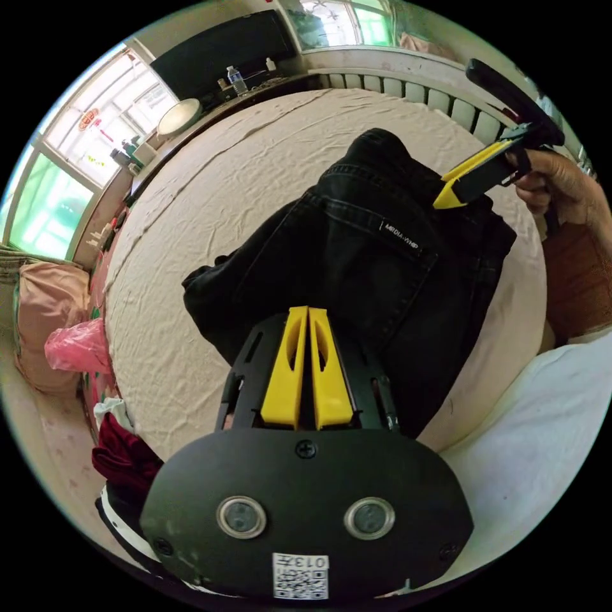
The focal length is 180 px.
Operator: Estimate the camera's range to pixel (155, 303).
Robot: Close to 33.0 cm.
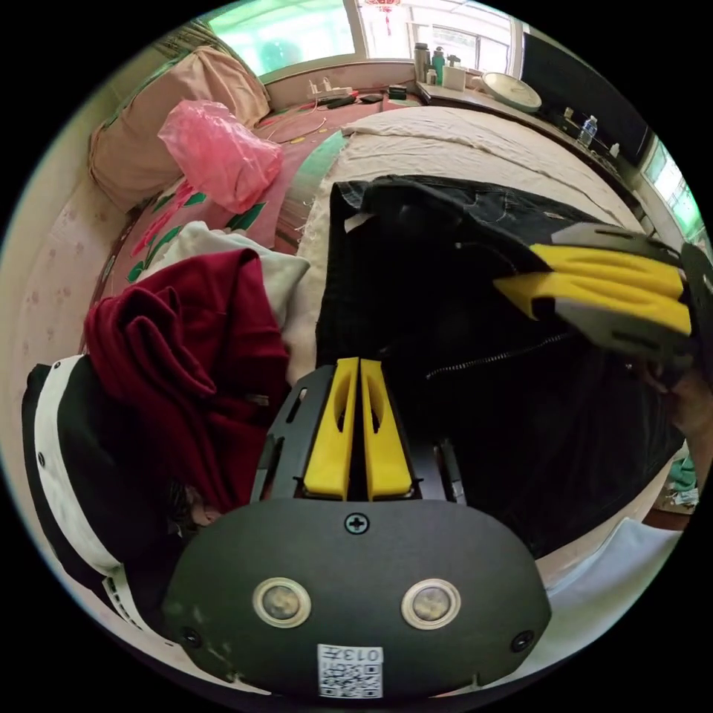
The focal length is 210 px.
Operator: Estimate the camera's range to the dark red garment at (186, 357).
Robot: Close to 15.1 cm.
